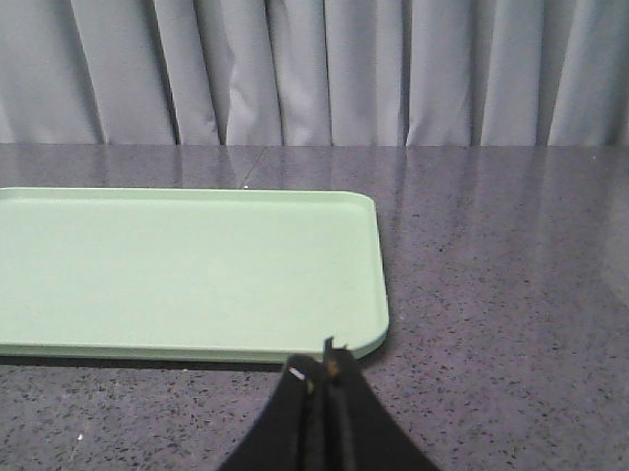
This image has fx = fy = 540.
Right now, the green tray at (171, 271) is 28.6 centimetres from the gripper tips.
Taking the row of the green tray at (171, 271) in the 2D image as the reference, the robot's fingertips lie below it.
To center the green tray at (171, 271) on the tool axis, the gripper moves 10.3 centimetres left and 8.1 centimetres down.
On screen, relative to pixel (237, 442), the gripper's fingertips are higher.
